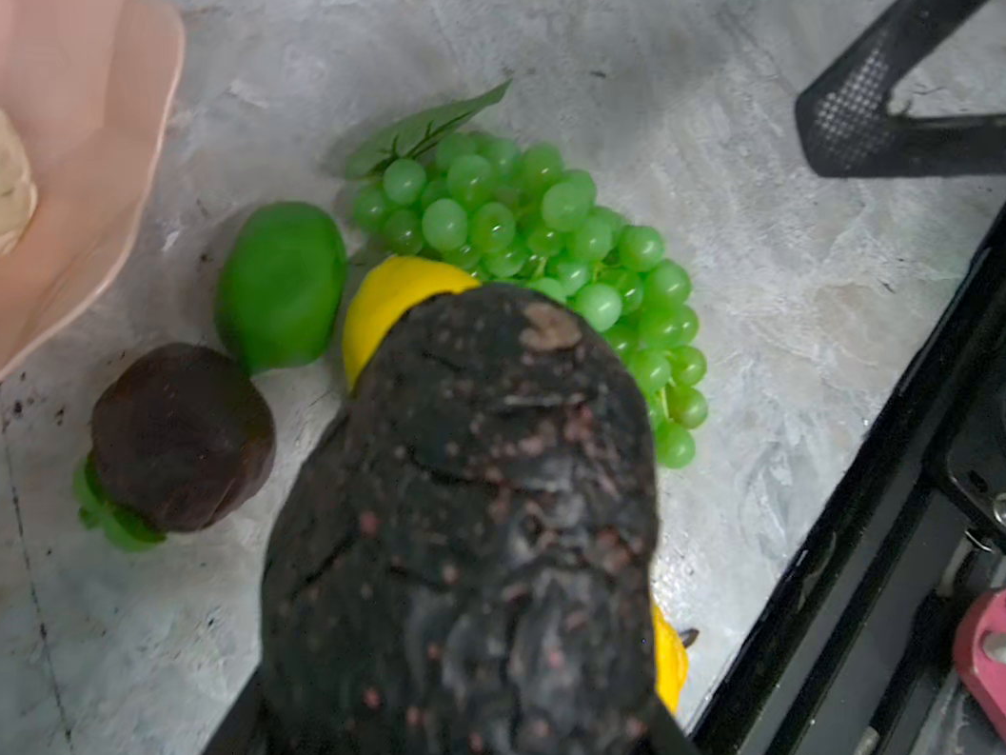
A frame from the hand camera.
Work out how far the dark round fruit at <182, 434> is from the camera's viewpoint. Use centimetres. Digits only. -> 20.1
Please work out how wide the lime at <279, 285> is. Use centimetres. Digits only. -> 4.5
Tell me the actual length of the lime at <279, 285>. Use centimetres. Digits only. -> 6.3
